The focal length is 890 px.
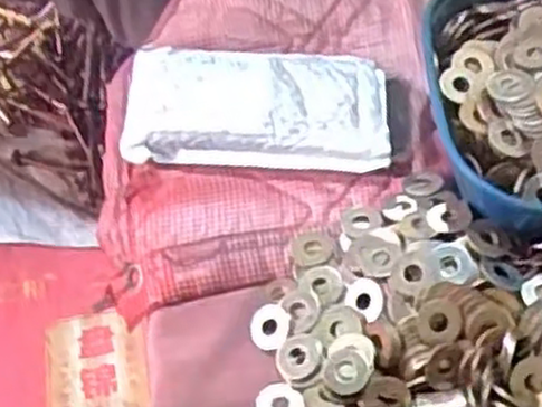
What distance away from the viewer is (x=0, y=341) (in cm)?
101.6

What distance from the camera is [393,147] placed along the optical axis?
0.547 m

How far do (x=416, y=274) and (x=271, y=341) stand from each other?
88mm

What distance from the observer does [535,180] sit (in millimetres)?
481

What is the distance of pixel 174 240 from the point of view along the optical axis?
1.704 ft

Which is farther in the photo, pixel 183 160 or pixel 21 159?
pixel 21 159

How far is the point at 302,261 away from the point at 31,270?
0.613 metres

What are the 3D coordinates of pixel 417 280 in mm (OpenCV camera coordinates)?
(79, 41, 478)

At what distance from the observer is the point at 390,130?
551 mm

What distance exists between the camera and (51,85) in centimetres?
115.2

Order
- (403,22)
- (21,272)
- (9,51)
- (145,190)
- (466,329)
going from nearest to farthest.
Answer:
(466,329) → (145,190) → (403,22) → (21,272) → (9,51)

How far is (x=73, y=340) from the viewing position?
1.001 m

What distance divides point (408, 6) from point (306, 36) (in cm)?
8.0

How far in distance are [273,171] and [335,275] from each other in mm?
80

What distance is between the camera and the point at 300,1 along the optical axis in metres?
0.622

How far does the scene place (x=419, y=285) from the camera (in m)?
0.476

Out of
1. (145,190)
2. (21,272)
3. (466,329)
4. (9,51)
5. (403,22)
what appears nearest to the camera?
(466,329)

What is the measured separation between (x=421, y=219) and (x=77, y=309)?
0.598 metres

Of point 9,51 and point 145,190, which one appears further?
point 9,51

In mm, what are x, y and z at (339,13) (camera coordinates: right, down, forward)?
(47, -131, 619)

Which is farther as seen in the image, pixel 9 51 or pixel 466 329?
pixel 9 51

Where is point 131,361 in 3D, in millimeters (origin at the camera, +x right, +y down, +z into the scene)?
(-154, 174, 990)

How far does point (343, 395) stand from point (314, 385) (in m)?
0.018
